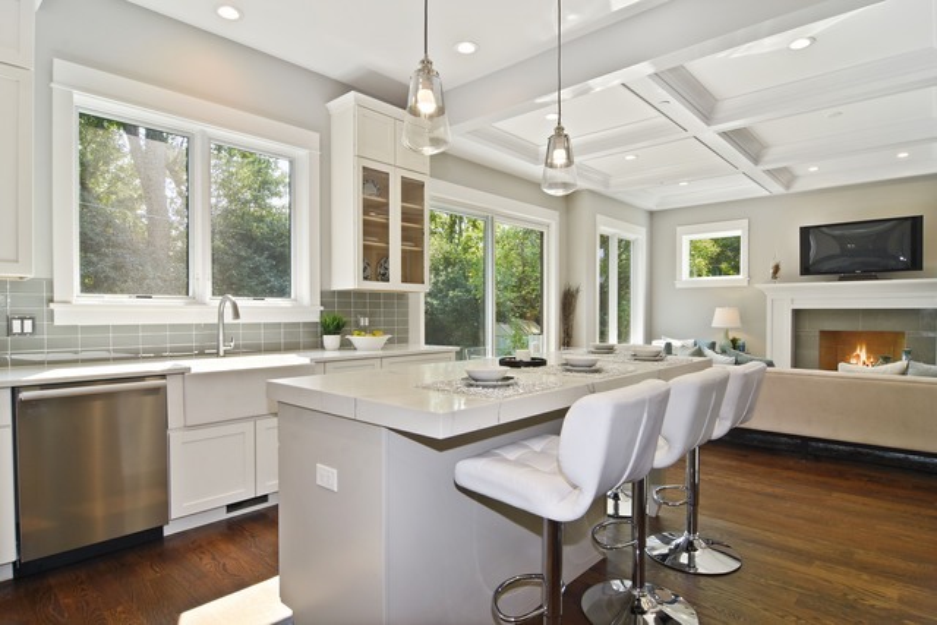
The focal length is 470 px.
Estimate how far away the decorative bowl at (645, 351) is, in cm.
300.0
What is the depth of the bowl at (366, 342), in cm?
379.0
